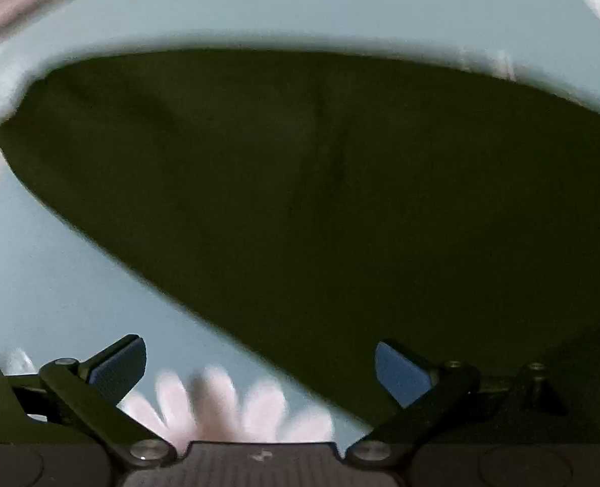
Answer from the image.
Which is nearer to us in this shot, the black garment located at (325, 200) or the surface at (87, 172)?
The black garment located at (325, 200)
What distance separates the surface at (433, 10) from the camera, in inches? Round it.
Around 11 inches
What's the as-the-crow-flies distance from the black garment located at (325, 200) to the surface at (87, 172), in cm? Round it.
Around 19 centimeters
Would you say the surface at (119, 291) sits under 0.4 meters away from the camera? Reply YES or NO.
YES
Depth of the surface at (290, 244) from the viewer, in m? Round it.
Around 0.20 meters
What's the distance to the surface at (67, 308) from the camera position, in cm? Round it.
Around 21 centimeters
